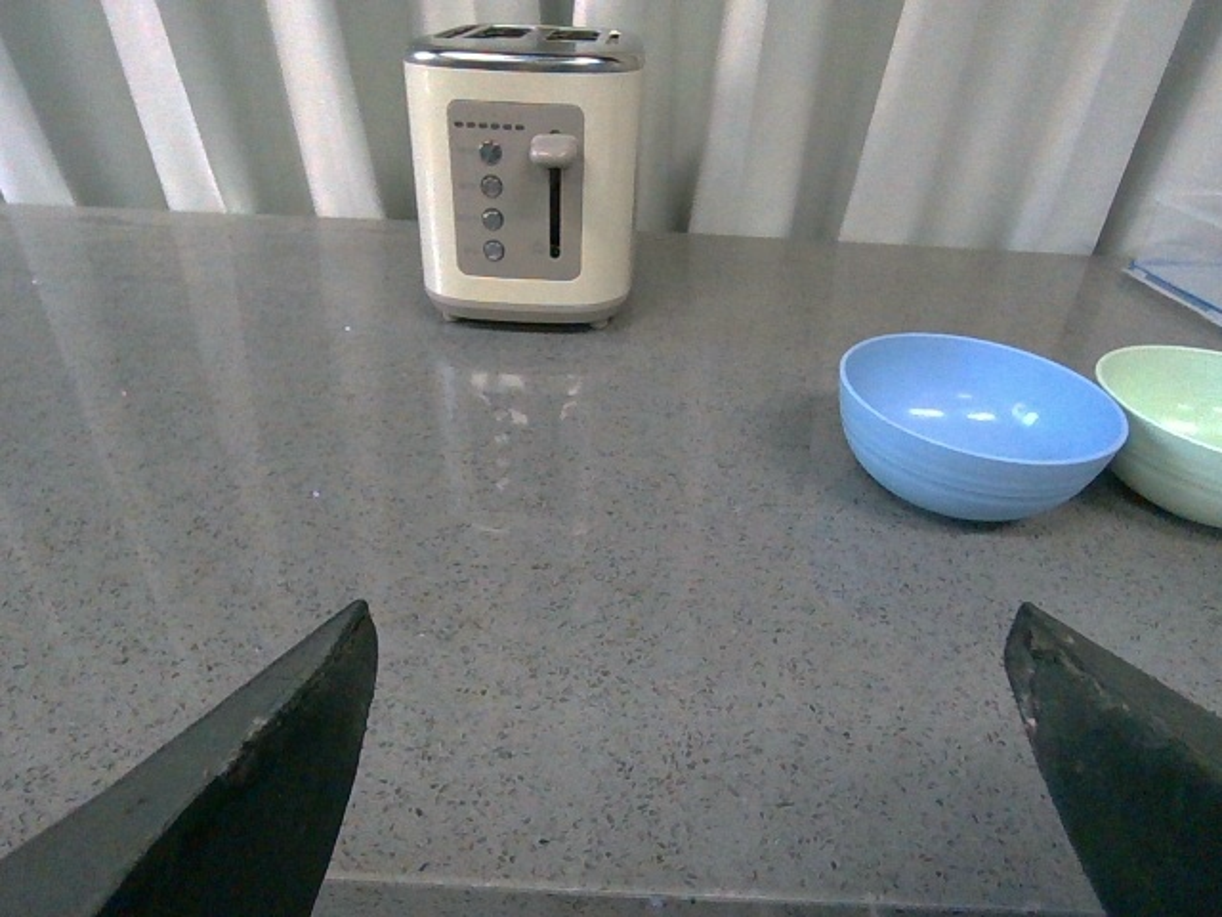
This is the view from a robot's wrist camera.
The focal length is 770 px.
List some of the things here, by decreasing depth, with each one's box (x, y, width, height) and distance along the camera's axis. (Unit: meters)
white curtain: [0, 0, 1222, 252]; 0.723 m
cream toaster: [405, 25, 238, 300]; 0.474 m
light green bowl: [1096, 346, 126, 181]; 0.437 m
blue bowl: [840, 332, 288, 190]; 0.425 m

